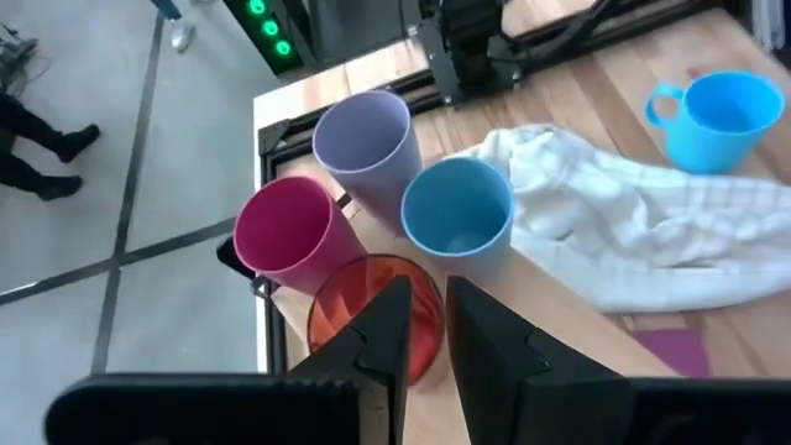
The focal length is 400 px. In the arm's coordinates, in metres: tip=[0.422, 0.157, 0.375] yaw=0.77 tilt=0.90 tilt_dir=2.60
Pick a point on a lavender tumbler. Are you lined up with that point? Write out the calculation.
Lavender tumbler: pixel (365, 137)
Spot straight below the gripper: (519, 408)
Gap right in the image ~ -0.081 m
Gap up in the image ~ 0.184 m
Image right, in the arm's axes = (cos(yaw), sin(yaw)) = (cos(0.77), sin(0.77)) = (0.718, 0.696)
Image up, in the arm's axes = (-sin(yaw), cos(yaw)) = (-0.696, 0.718)
Move = gap right * image right + gap up * image up = -0.081 * (0.718, 0.696) + 0.184 * (-0.696, 0.718) = (-0.186, 0.076) m
New position = tip + move = (0.422, 0.157) + (-0.186, 0.076) = (0.236, 0.233) m
Distance to move = sqrt((-0.186)**2 + 0.076**2) = 0.201 m
Lined up (within 0.02 m)? 0.201 >= 0.02, so no
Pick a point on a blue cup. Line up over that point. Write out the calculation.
Blue cup: pixel (457, 215)
Spot straight below the gripper: (519, 408)
Gap right in the image ~ -0.020 m
Gap up in the image ~ 0.136 m
Image right, in the arm's axes = (cos(yaw), sin(yaw)) = (cos(0.77), sin(0.77)) = (0.718, 0.696)
Image up, in the arm's axes = (-sin(yaw), cos(yaw)) = (-0.696, 0.718)
Move = gap right * image right + gap up * image up = -0.020 * (0.718, 0.696) + 0.136 * (-0.696, 0.718) = (-0.109, 0.084) m
New position = tip + move = (0.422, 0.157) + (-0.109, 0.084) = (0.313, 0.241) m
Distance to move = sqrt((-0.109)**2 + 0.084**2) = 0.138 m
Already lined up (within 0.02 m)? 0.138 >= 0.02, so no
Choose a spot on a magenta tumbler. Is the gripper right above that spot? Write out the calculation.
Magenta tumbler: pixel (291, 229)
Spot straight below the gripper: (519, 408)
Gap right in the image ~ -0.147 m
Gap up in the image ~ 0.117 m
Image right, in the arm's axes = (cos(yaw), sin(yaw)) = (cos(0.77), sin(0.77)) = (0.718, 0.696)
Image up, in the arm's axes = (-sin(yaw), cos(yaw)) = (-0.696, 0.718)
Move = gap right * image right + gap up * image up = -0.147 * (0.718, 0.696) + 0.117 * (-0.696, 0.718) = (-0.187, -0.018) m
New position = tip + move = (0.422, 0.157) + (-0.187, -0.018) = (0.235, 0.139) m
Distance to move = sqrt((-0.187)**2 + (-0.018)**2) = 0.188 m
Lined up (within 0.02 m)? 0.188 >= 0.02, so no
